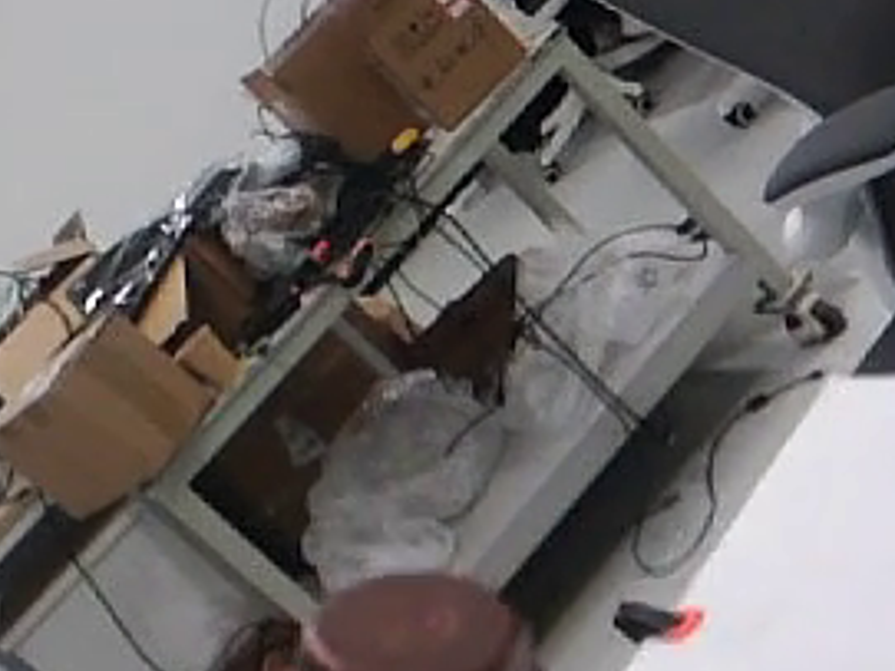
Hey, how wide's the cardboard box at (107, 411)? Use metres. No need to be exact. Leave out the unit. 0.3
Give me the range from the camera to the cardboard box at (107, 411). Use metres. No need to be exact. Leave out the unit. 2.2
